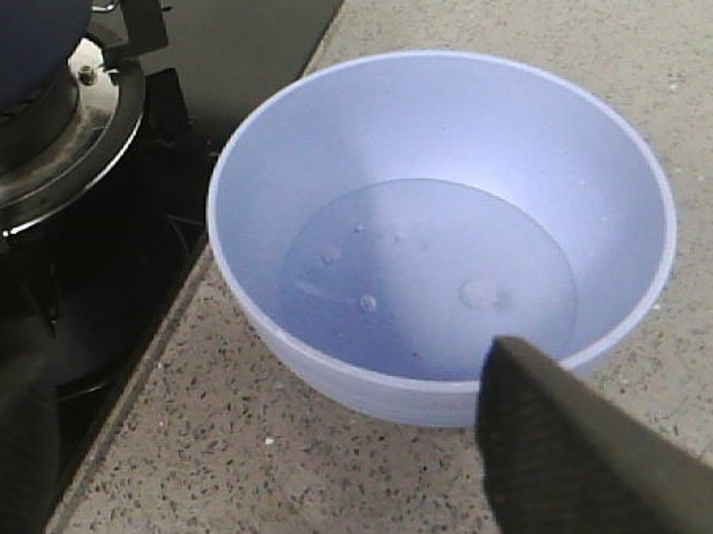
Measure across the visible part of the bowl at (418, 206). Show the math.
Physical size ≈ 14.3 cm
Opposite edges: (245, 312), (643, 140)
Size in pixels = √((643 − 245)² + (312 − 140)²) = 434 px
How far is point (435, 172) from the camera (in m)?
0.325
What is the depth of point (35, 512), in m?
0.103
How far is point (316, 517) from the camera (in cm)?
25.8
